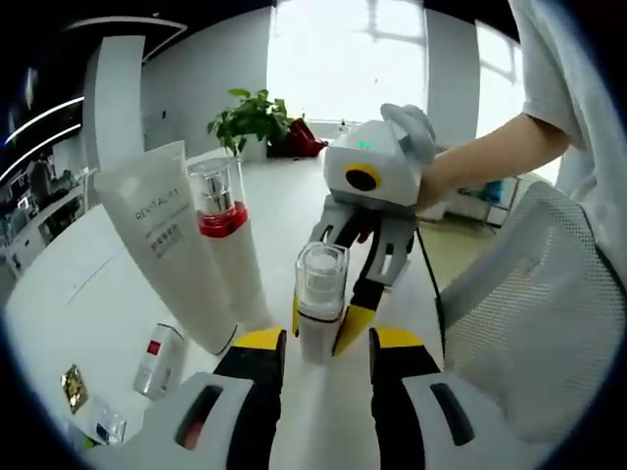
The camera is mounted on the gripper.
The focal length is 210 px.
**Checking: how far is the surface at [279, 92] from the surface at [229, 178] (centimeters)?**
I get 241.3 centimeters.

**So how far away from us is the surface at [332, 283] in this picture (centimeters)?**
About 10.9 centimeters.

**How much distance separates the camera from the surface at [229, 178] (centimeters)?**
Approximately 13.4 centimeters.

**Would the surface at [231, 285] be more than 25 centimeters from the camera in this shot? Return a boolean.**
false

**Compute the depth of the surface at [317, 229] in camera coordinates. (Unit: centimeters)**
Somewhere near 18.9 centimeters.

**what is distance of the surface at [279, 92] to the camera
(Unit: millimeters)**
The surface at [279, 92] sits about 1928 millimeters away.

